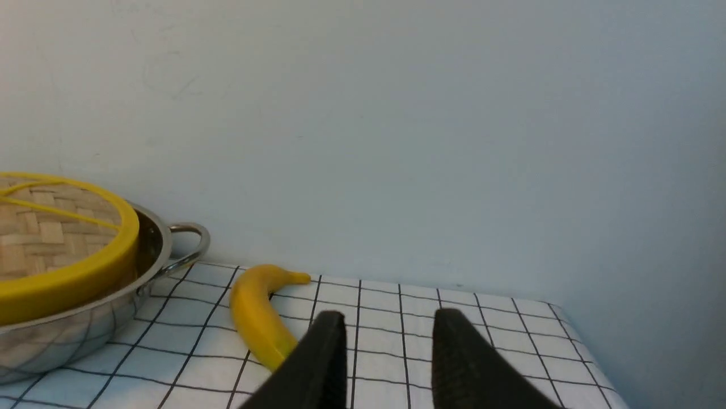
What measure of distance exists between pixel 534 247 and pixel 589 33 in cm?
24.7

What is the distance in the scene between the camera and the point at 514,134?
0.572m

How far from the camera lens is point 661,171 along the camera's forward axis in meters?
0.595

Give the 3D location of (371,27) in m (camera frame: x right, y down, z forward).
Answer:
(-0.003, -0.190, 0.527)

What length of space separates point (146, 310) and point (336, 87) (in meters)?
0.292

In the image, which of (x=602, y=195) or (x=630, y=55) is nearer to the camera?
(x=630, y=55)

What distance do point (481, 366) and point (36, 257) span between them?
40.1cm

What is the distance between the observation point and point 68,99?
1.767 ft

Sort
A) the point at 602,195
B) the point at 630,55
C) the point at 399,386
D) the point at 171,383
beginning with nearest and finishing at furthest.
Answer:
the point at 171,383 < the point at 399,386 < the point at 630,55 < the point at 602,195

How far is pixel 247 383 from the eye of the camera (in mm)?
423

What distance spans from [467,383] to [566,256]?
1.918 feet

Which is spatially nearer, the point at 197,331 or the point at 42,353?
the point at 42,353

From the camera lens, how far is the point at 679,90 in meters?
0.561

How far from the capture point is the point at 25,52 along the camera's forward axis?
520mm

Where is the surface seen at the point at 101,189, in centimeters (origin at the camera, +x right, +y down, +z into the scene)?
(-27.2, -2.4, 51.8)

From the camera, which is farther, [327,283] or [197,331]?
[327,283]

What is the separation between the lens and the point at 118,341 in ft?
1.466

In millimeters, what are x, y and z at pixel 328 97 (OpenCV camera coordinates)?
(-49, -124, 550)

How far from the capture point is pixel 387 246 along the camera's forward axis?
616 millimetres

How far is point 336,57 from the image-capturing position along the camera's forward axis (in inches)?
21.11

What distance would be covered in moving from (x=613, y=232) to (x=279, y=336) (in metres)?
0.417

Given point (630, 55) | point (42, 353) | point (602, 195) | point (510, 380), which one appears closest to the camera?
point (510, 380)

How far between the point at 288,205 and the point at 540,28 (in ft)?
1.082
